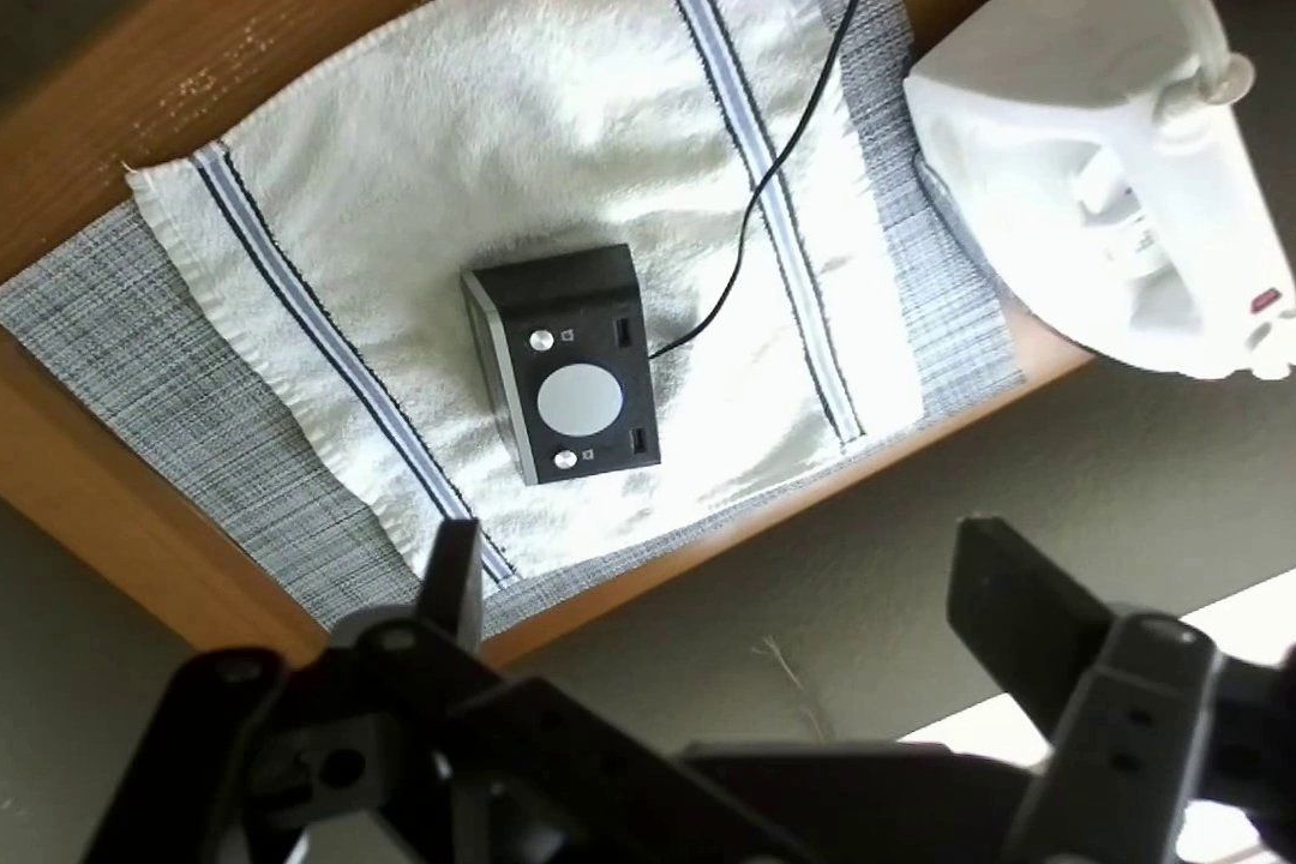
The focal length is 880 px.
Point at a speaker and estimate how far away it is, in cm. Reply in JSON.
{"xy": [558, 328], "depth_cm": 39.5}
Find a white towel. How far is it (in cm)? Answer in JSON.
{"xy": [521, 130], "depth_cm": 40.5}
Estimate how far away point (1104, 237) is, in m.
0.400
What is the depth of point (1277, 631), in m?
0.489
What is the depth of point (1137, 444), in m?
0.541
